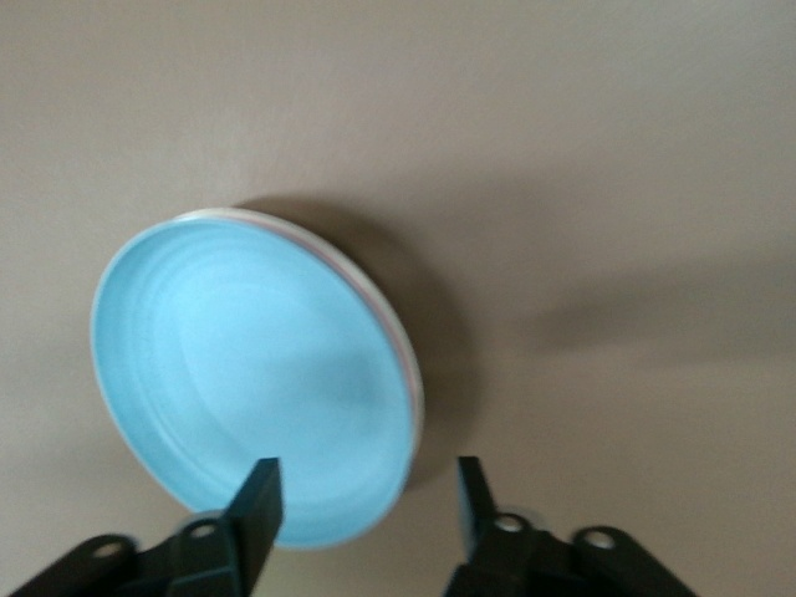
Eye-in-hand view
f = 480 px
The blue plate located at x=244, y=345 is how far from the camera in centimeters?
Roughly 26.1 cm.
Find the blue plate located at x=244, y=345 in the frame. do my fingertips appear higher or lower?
Lower.
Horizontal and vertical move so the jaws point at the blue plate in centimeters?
7.3 cm left and 2.4 cm up.
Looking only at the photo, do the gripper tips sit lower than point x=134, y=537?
No.
